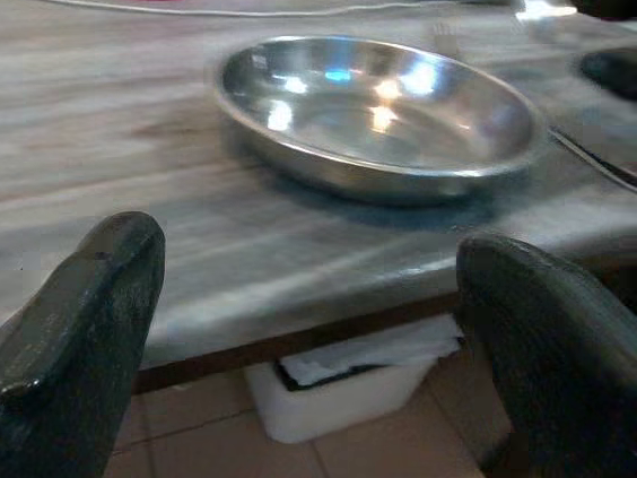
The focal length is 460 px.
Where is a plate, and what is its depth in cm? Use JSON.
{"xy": [377, 103], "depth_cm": 26.3}
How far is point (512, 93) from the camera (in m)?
0.237
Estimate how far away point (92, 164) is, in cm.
19.7
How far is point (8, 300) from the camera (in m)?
0.136
